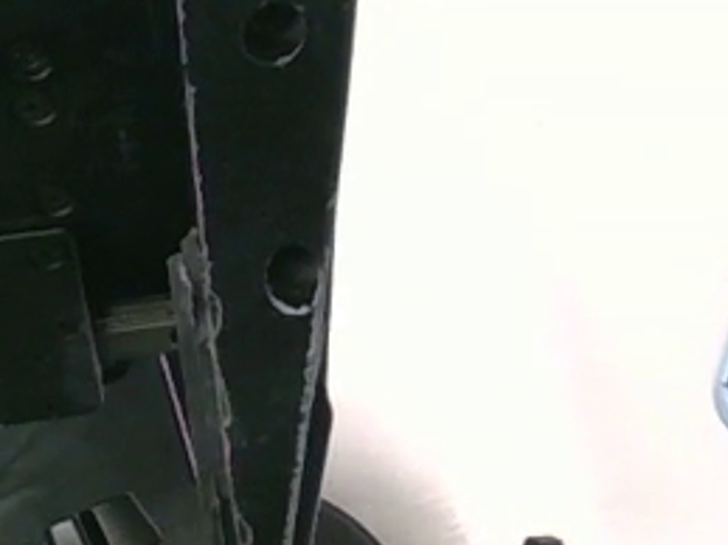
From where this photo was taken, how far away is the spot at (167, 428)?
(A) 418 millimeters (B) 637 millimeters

A

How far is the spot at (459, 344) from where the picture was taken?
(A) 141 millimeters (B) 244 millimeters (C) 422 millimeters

C

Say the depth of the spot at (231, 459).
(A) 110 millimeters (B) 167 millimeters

B

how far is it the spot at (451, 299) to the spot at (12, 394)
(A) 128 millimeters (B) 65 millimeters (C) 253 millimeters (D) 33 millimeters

C

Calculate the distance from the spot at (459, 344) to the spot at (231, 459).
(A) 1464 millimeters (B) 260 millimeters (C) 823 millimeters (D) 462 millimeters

B

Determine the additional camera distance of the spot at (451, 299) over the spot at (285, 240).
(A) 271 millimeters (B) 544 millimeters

A

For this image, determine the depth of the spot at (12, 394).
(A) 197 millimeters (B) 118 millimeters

A

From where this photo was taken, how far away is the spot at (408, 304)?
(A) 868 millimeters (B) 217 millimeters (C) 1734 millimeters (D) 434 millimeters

D

